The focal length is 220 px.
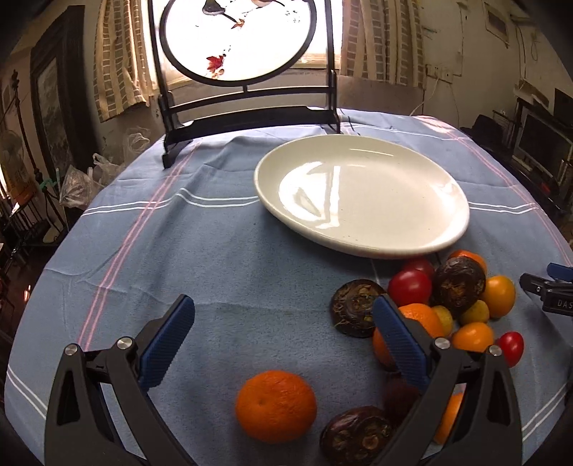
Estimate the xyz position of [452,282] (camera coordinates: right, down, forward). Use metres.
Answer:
(0.116, 0.032, 0.116)

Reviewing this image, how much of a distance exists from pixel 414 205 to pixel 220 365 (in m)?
0.255

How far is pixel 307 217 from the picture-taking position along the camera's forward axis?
218 mm

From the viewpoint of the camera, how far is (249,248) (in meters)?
0.200

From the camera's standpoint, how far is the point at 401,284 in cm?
12.8

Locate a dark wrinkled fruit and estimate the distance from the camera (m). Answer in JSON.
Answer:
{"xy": [358, 308], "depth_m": 0.134}

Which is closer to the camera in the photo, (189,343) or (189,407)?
(189,407)

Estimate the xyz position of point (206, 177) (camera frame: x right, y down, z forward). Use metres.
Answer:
(-0.113, -0.087, 0.304)

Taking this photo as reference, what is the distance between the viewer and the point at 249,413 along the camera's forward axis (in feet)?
0.268

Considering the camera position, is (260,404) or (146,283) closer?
(260,404)

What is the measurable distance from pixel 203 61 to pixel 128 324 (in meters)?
0.434

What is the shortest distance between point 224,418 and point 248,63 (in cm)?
49.2

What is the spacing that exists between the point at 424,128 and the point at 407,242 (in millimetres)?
519

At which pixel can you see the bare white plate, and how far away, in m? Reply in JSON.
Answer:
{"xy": [362, 201], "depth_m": 0.238}

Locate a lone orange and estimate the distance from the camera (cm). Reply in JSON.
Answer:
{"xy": [276, 405], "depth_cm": 8.4}

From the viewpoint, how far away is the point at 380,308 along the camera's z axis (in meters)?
0.101

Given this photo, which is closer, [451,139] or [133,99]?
[451,139]

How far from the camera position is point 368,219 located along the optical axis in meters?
0.215

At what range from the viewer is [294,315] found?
0.499 feet

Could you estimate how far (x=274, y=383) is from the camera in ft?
0.310

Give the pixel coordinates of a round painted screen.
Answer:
(236, 36)
